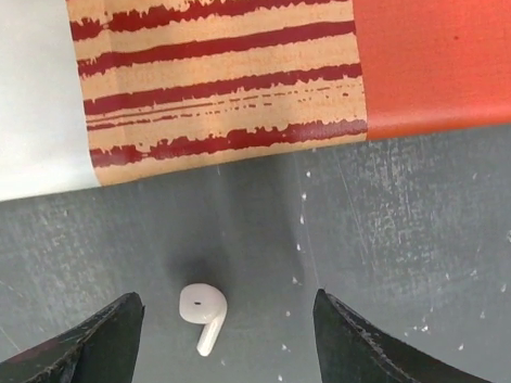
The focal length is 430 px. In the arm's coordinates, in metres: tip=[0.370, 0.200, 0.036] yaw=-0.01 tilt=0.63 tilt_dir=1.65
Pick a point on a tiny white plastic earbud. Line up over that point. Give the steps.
Tiny white plastic earbud: at (203, 302)
Where the gripper would land: (231, 284)
Offset right in the picture ≈ -0.010 m
Offset up in the picture ≈ -0.004 m
Picture right, in the arm's axes = (cos(yaw), sin(yaw)) = (cos(-0.01), sin(-0.01)) = (1.000, -0.010)
Picture up, in the arm's axes = (-sin(yaw), cos(yaw)) = (0.010, 1.000)
Move = offset right × picture right + offset up × picture up = -0.010 × (1.000, -0.010) + (-0.004) × (0.010, 1.000) = (-0.010, -0.004) m
Target = tip + move = (0.370, 0.200) + (-0.010, -0.004) = (0.360, 0.196) m
Length of the move = √((-0.010)² + (-0.004)²) = 0.011 m
Lined up to begin with (within 0.02 m)? 0.011 < 0.02, so yes
